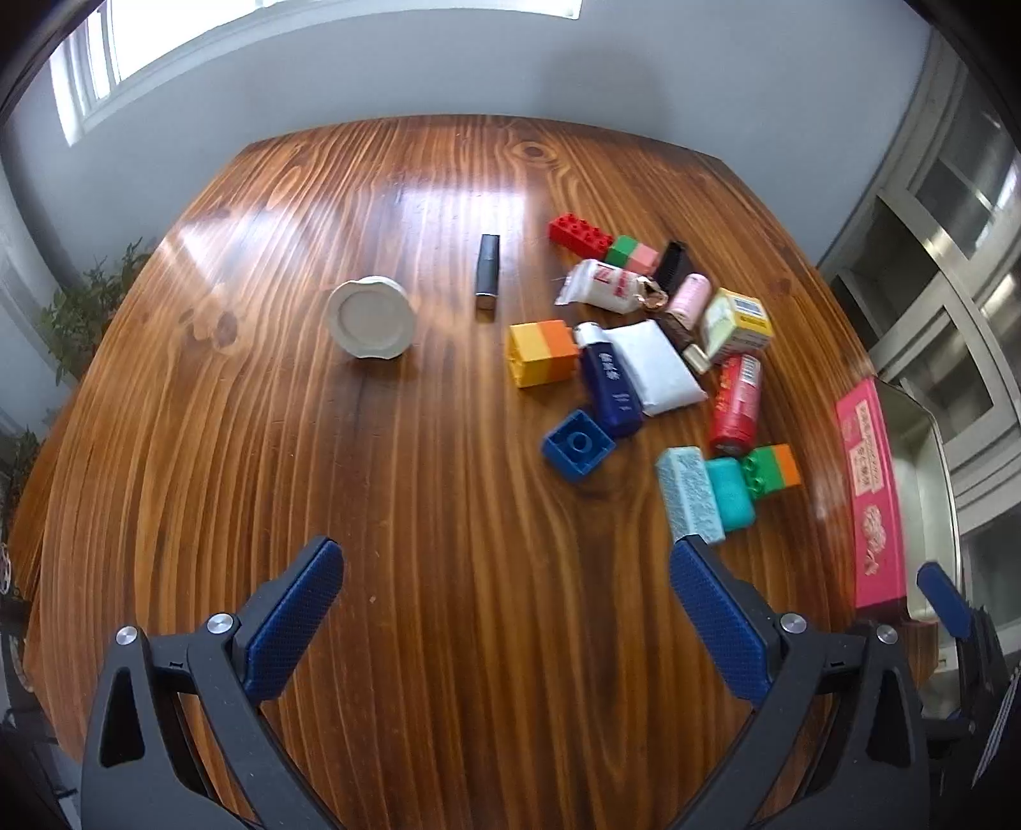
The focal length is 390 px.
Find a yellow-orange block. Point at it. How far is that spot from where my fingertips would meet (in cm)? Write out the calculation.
Where the fingertips would meet: at (504, 529), depth ≈ 13.1 cm
Yellow-orange block: at (542, 352), depth ≈ 25.1 cm
Forward = object depth - fingertip depth = 25.1 - 13.1 = 12.0 cm
Right of the fingertips ≈ 2.5 cm
Down from the fingertips ≈ -8.3 cm
Distance = √(forward² + right² + down²) = √(12.0² + 2.5² + (-8.3)²) = 14.8 cm
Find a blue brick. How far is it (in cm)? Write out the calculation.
Location: (579, 443)
Edges: (554, 468), (598, 426)
Apparent span = √((598 - 554)² + (468 - 426)²) = 61 px
Physical span ≈ 3.8 cm
Distance = focal length × physical span / apparent span = 390 × 3.8 / 61 = 24.3 cm
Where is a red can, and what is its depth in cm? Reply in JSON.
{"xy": [736, 403], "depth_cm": 25.4}
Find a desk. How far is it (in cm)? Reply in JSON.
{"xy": [383, 511], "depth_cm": 22.5}
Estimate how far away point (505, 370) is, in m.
0.28
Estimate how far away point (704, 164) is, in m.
0.56
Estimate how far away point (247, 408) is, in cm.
24.6
